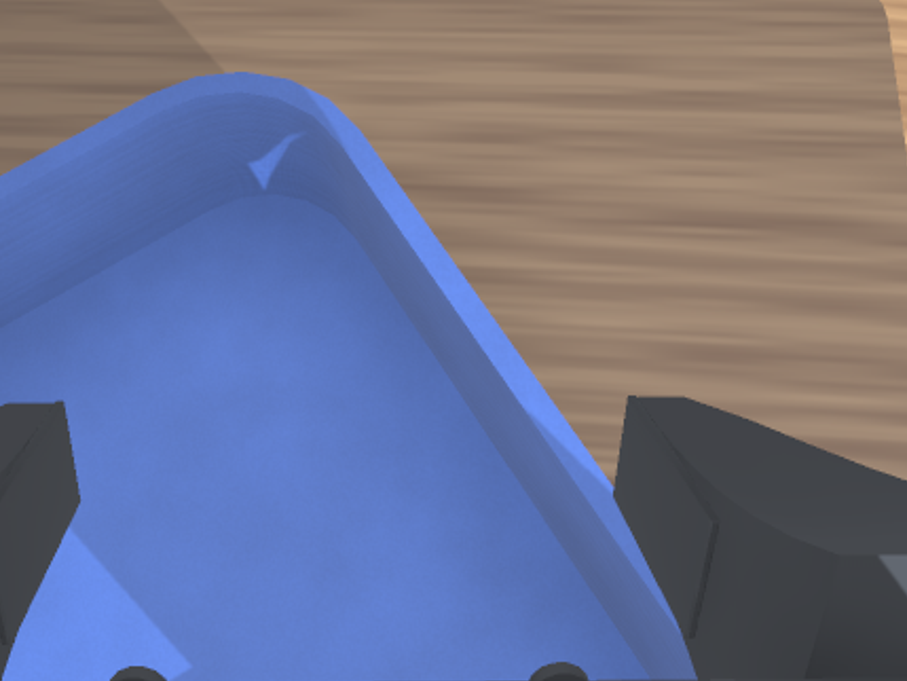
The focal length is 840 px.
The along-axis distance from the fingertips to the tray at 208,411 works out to 3.1 inches.
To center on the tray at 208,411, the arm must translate left.
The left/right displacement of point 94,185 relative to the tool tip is 2.3 inches left.
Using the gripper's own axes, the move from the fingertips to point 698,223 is 3.6 inches right, 0.1 inches up and 4.2 inches forward.
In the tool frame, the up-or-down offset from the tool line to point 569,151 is 0.7 inches up.
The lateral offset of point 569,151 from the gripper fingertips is 2.4 inches right.
